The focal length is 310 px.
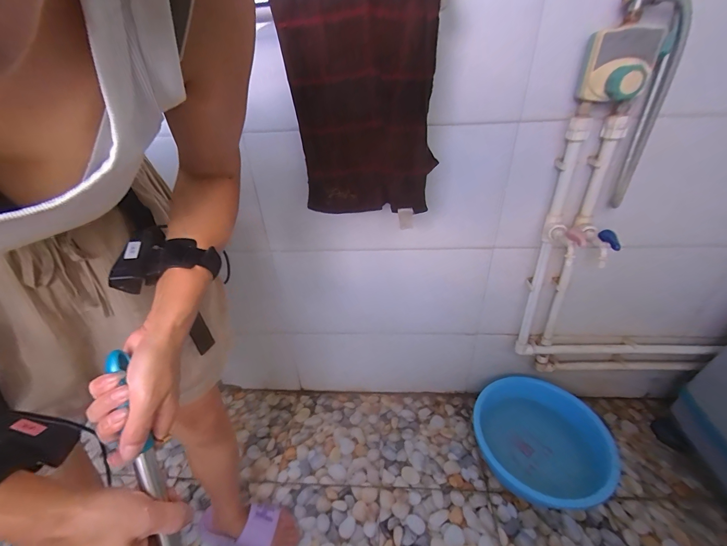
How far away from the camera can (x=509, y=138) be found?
672mm

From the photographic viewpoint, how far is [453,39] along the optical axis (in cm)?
64.8

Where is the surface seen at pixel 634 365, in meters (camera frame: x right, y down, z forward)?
(0.824, 0.280, 0.953)

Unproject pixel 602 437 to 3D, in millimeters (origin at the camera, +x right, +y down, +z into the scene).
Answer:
(657, 451, 861)

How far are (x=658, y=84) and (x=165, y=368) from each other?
0.823m

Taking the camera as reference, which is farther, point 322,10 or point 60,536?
point 322,10

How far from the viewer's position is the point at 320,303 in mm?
1067

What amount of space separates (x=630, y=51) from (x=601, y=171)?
0.212m

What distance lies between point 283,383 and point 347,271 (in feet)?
1.756

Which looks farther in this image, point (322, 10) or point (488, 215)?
point (488, 215)

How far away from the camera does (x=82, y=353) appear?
40.3 cm

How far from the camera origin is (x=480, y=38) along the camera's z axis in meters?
0.624

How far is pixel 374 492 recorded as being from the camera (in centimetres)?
89.8

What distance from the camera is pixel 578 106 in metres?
0.598

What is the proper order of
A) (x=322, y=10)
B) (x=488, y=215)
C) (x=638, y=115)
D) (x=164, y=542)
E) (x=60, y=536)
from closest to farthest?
(x=60, y=536) < (x=164, y=542) < (x=322, y=10) < (x=638, y=115) < (x=488, y=215)

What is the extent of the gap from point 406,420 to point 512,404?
1.156ft

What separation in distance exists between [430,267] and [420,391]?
51.7 cm

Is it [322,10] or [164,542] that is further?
[322,10]

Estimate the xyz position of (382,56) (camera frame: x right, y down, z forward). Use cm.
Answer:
(3.0, -34.8, 50.4)

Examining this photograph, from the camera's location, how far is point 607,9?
509mm

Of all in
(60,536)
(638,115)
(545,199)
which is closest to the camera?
(60,536)

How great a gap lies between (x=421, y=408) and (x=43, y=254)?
1.077 m

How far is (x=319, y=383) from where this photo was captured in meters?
1.190
